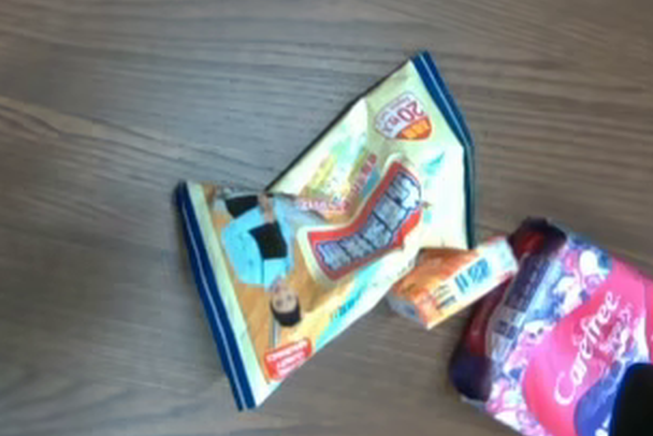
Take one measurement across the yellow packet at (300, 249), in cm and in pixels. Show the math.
Physical span ≈ 19.8 cm
Edge pixels: (204, 303), (473, 155)
Apparent span = sqrt((473 - 204)^2 + (303 - 155)^2) = 307 px
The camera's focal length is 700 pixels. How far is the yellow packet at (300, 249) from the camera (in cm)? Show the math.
Distance from the camera = focal length * physical span / apparent span = 700 * 19.8 / 307 = 45.1 cm
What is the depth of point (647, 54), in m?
0.516
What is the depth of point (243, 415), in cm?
46.1
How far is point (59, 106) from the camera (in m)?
0.442
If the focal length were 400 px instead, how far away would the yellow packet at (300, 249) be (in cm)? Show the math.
Distance from the camera = focal length * physical span / apparent span = 400 * 19.8 / 307 = 25.8 cm
